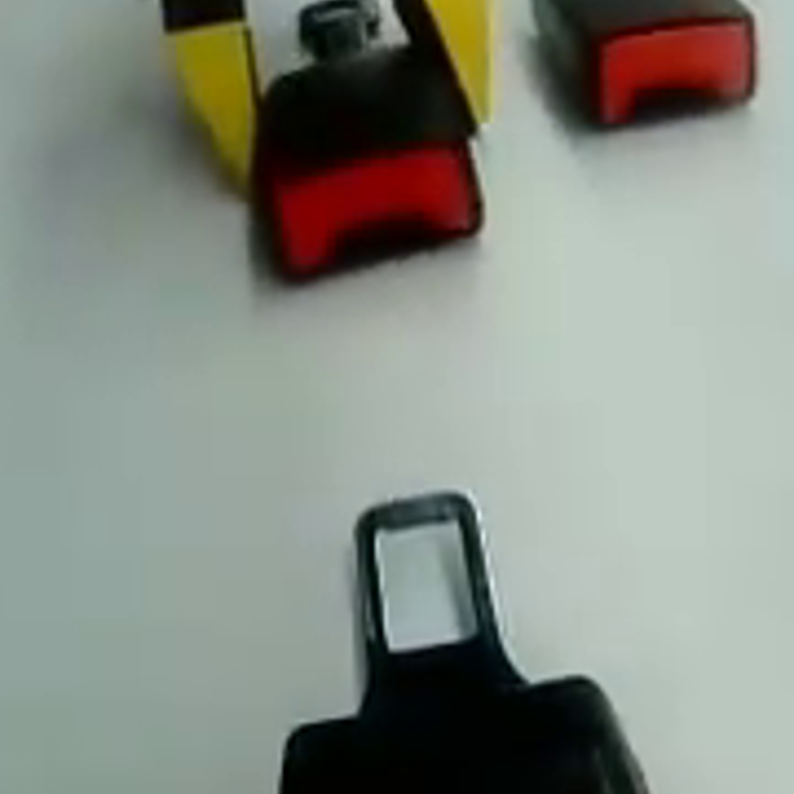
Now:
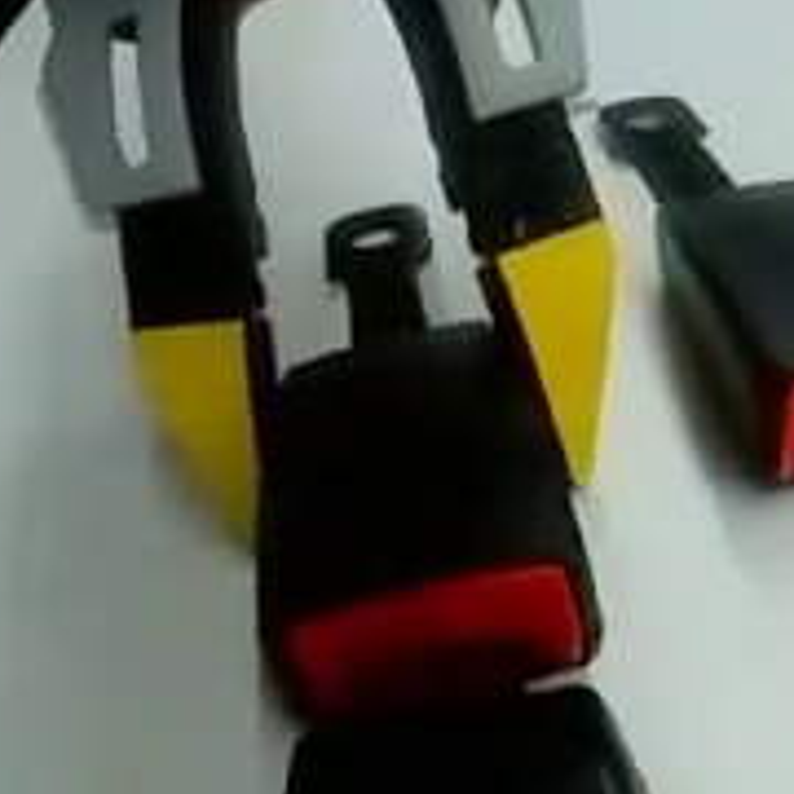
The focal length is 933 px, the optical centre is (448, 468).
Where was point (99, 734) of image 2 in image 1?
[114, 303]
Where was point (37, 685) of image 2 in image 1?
[67, 285]
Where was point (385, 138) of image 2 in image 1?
out of view
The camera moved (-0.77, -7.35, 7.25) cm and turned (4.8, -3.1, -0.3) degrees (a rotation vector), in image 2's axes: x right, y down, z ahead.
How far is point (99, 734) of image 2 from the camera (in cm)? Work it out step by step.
Match in image 1: (114, 303)
Lens distortion: too large to triangulate
Depth ≈ 16.1 cm
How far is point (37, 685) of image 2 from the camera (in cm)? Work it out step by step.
Match in image 1: (67, 285)
Lens distortion: too large to triangulate
Depth ≈ 17.0 cm
